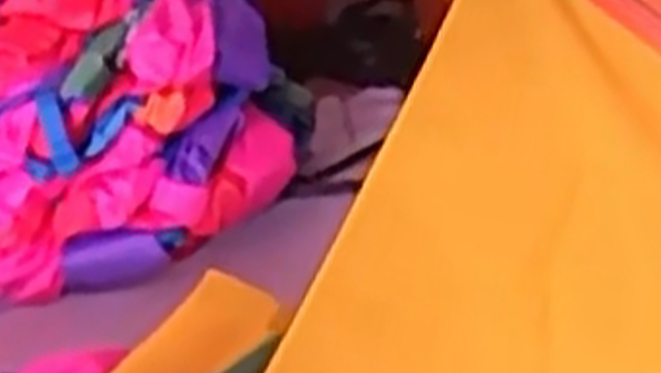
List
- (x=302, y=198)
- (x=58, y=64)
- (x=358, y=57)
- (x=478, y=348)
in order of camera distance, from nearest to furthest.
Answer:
(x=478, y=348), (x=58, y=64), (x=302, y=198), (x=358, y=57)

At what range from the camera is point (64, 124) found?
1.271 meters

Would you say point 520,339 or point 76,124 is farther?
point 76,124

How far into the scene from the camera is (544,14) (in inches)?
14.84

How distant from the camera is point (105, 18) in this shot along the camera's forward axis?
127.3 cm

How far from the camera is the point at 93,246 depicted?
1.319m

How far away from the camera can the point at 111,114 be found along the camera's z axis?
1275 millimetres

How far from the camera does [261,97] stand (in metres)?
1.371

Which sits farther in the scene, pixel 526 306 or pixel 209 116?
pixel 209 116

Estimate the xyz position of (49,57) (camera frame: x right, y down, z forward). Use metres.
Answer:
(-0.233, -0.107, 1.262)

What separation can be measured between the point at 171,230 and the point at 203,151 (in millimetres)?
74

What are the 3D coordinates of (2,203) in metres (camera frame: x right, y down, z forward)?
(-0.278, 0.014, 1.300)

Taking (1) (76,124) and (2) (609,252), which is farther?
(1) (76,124)

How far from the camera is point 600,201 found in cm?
35.6

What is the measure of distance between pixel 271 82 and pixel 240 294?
14.70 inches

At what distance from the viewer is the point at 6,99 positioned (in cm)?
126.2

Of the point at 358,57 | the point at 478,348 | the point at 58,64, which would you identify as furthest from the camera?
the point at 358,57

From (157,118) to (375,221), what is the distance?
3.079 ft

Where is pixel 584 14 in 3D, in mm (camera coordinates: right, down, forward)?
(65, -44, 381)

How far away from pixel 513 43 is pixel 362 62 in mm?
1228

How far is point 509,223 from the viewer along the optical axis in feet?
1.169

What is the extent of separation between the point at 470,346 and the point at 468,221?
3.0 cm

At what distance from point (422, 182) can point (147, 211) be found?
3.167 feet
